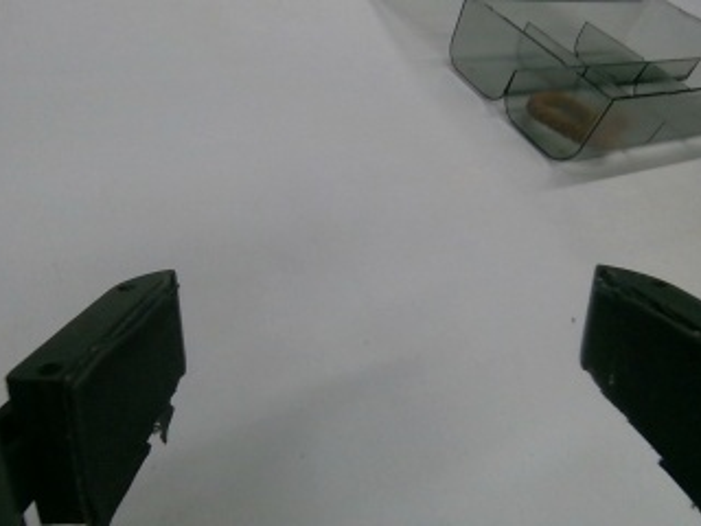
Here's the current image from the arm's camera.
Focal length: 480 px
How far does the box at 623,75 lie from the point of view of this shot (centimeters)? 31.6
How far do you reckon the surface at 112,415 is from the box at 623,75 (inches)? 14.1
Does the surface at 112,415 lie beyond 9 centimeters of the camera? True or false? false
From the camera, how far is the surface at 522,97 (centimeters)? 27.0
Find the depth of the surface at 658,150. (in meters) 0.299
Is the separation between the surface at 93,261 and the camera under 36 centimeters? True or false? true
